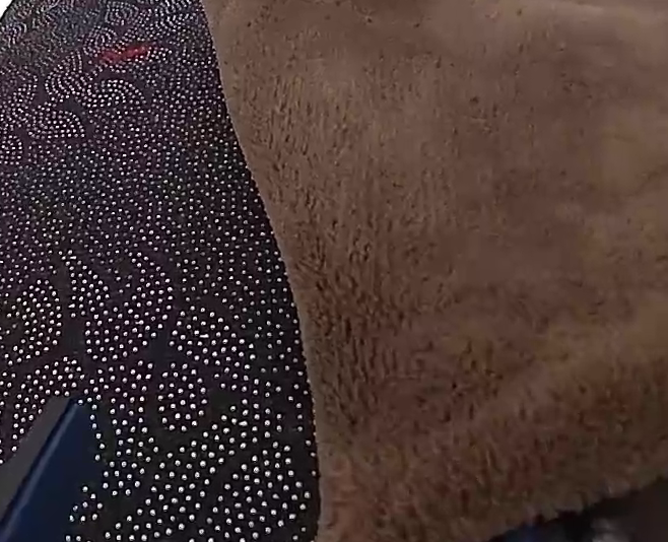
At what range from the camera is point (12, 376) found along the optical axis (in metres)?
0.150

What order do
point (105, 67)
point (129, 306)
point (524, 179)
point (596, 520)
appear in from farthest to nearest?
1. point (105, 67)
2. point (129, 306)
3. point (524, 179)
4. point (596, 520)

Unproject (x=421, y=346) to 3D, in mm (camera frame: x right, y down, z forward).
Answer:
(16, 14, 113)

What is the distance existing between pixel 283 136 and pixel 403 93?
3.1cm

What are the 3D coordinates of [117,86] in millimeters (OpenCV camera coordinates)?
(-84, -72, 229)

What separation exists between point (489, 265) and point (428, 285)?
0.041 ft

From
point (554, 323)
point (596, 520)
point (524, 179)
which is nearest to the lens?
point (596, 520)

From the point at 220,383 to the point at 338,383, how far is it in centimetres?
4.3

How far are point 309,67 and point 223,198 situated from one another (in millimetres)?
48

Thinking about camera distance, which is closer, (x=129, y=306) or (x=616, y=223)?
(x=616, y=223)

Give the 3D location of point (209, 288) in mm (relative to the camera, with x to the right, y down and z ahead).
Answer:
(-33, 5, 163)

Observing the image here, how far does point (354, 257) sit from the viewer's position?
0.419 ft

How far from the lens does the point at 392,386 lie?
10.9 centimetres

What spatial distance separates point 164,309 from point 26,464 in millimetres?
78

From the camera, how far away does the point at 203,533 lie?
12.3cm

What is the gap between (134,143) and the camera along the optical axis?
0.672ft

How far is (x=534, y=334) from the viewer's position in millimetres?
105

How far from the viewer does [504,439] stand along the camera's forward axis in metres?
0.091

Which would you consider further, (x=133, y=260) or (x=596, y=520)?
(x=133, y=260)

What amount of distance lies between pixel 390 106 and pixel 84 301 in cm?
9.7

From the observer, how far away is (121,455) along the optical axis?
0.135m

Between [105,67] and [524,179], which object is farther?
[105,67]

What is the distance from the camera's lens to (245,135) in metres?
0.157
